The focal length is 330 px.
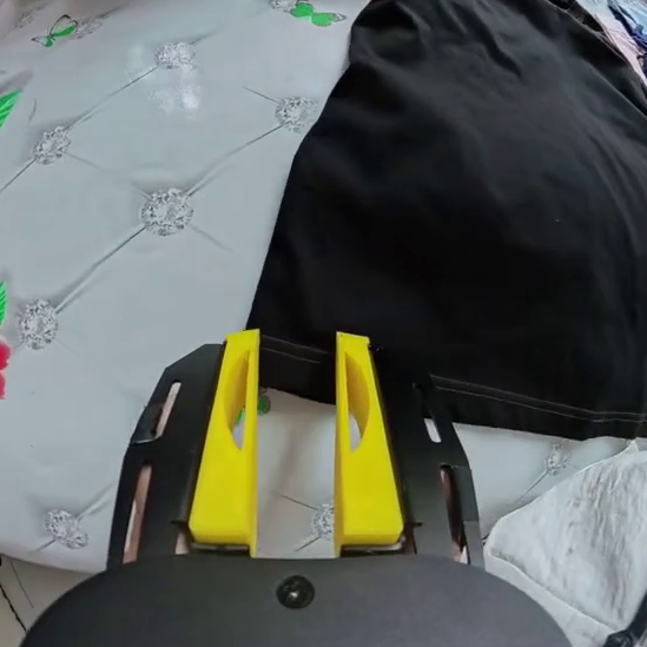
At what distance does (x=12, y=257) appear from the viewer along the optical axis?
0.645ft

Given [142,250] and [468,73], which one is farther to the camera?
[468,73]

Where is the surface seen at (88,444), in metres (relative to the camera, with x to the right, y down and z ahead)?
(-0.172, 0.088, 0.196)

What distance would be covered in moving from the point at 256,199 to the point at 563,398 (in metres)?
0.320

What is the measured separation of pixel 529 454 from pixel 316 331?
0.226 m

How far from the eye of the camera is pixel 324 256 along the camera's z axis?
0.792 feet

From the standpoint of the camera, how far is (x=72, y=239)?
208mm

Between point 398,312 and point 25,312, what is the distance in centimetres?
29.7

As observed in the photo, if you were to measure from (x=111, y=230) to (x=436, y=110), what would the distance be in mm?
287

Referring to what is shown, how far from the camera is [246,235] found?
232 millimetres

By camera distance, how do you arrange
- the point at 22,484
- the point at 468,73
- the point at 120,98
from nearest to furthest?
the point at 22,484 → the point at 120,98 → the point at 468,73

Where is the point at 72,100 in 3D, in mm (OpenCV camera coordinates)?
(-228, -210, 210)

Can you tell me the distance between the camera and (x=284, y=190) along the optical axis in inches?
9.41

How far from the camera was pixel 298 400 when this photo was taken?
0.227 m

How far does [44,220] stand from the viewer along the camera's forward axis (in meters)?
0.204

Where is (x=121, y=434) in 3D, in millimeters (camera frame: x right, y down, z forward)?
(-144, 79, 202)

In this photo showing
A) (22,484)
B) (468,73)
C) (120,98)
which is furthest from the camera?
(468,73)

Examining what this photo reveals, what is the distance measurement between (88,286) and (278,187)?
0.532ft

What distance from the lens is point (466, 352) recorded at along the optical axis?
250mm

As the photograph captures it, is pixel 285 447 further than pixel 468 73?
No

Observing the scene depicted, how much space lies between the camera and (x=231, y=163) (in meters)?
0.233

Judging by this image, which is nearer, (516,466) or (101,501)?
(101,501)

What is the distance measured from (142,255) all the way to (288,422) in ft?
0.530
